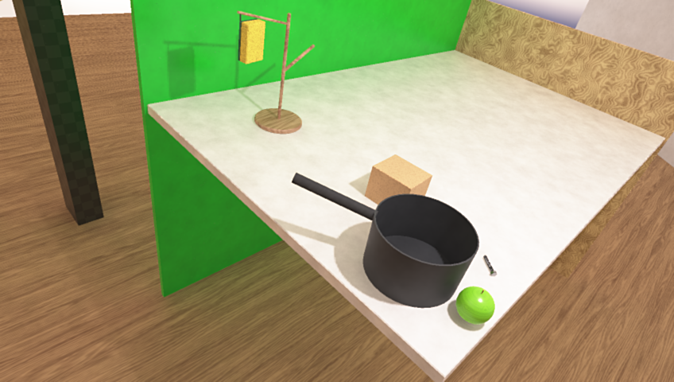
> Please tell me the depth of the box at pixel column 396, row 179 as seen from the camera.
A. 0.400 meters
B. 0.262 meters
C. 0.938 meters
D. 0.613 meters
C.
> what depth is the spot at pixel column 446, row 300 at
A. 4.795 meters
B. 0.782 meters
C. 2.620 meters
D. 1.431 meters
B.
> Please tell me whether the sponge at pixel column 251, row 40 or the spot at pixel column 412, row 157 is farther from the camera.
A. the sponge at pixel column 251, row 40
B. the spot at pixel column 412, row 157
B.
